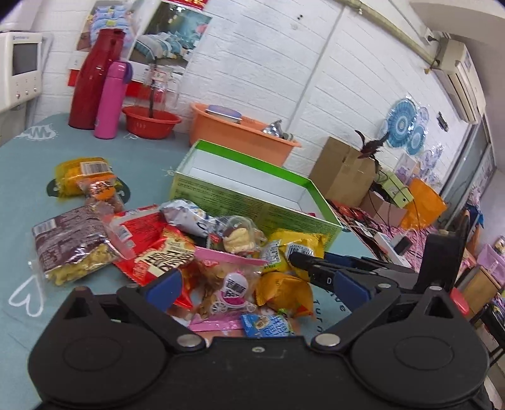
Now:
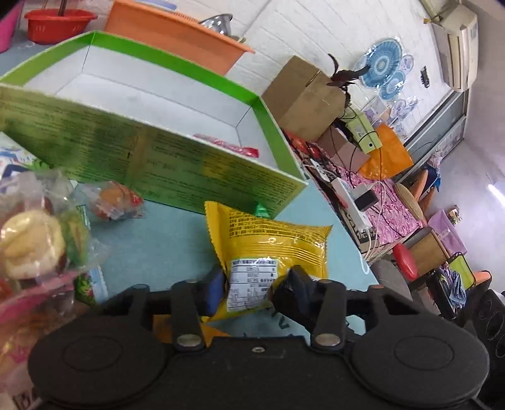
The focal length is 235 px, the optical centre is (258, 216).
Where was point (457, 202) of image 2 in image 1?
[502, 232]
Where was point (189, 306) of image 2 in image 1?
on the gripper
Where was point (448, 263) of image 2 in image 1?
[500, 293]
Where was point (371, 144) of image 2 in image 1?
[404, 199]
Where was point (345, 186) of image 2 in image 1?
[385, 238]
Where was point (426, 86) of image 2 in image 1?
[446, 130]
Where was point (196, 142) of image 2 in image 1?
[284, 208]
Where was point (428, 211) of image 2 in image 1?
[476, 250]
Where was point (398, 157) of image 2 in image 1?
[433, 205]
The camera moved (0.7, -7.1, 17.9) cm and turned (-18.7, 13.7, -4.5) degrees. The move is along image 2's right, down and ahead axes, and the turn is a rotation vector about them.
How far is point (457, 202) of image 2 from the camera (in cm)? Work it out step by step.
Same point in image 1: (502, 232)
Lens distortion: too large to triangulate
Depth by eye ≈ 245.9 cm
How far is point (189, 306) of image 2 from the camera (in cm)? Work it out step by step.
Same point in image 1: it moves with the camera, so can't triangulate
Depth by eye ≈ 7.8 cm
